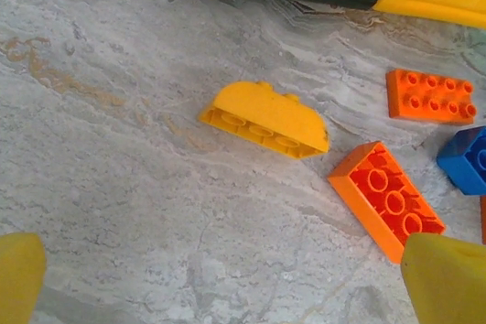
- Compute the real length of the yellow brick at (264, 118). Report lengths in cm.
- 6.2cm.
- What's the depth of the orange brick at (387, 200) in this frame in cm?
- 20.4cm.
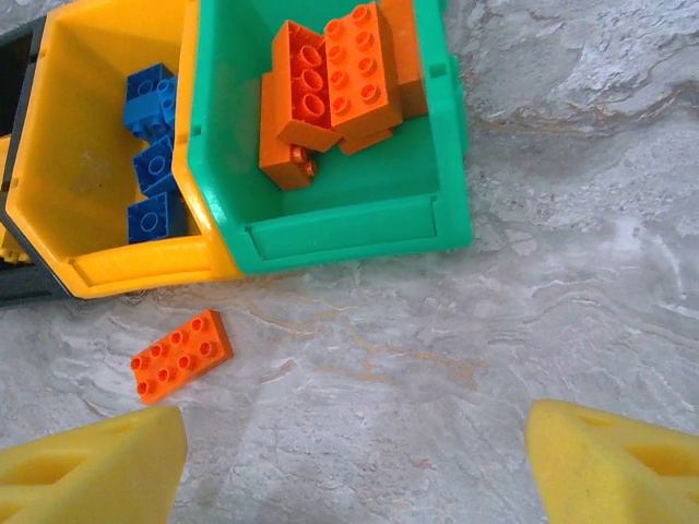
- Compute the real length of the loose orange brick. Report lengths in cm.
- 6.3cm.
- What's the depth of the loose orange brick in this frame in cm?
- 25.3cm.
